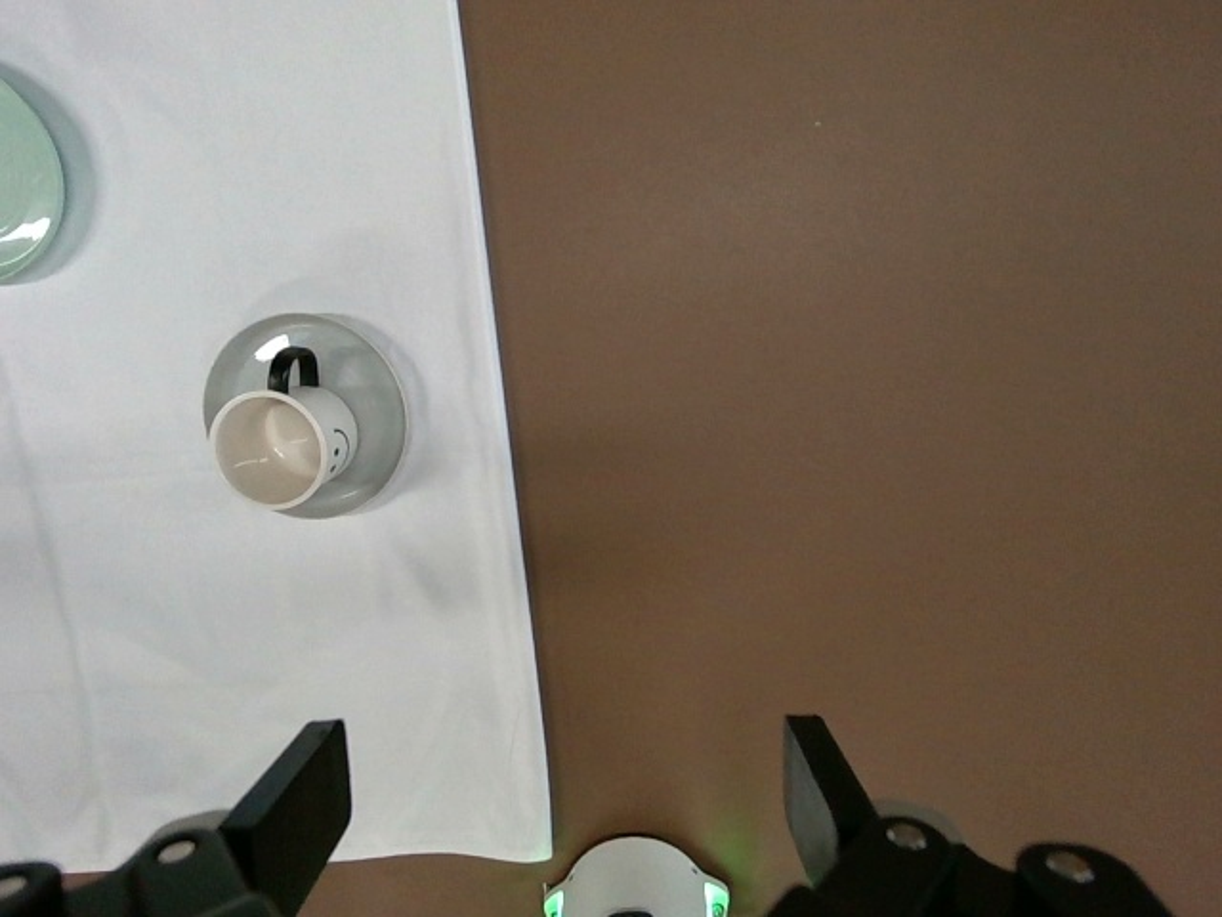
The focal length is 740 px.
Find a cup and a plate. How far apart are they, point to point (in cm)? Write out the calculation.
Cup: pixel (281, 440), depth ~ 62.7 cm
Plate: pixel (354, 371), depth ~ 65.1 cm
Difference in the image plane ~ 8.2 cm
Depth difference = 65.1 - 62.7 = 2.4 cm
Straight-line distance = sqrt(difference in the image plane**2 + depth difference**2) = sqrt(8.2**2 + 2.4**2) = 8.5 cm
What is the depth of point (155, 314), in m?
0.66
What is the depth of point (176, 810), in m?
0.75
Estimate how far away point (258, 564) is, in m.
0.70
